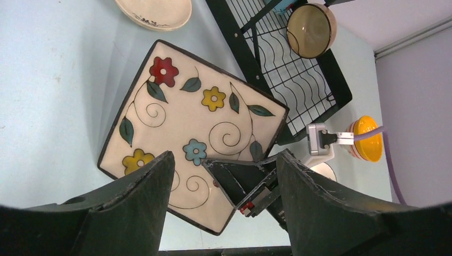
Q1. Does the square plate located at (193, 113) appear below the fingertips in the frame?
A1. no

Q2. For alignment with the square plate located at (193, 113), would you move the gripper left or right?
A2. left

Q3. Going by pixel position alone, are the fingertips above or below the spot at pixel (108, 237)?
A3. above

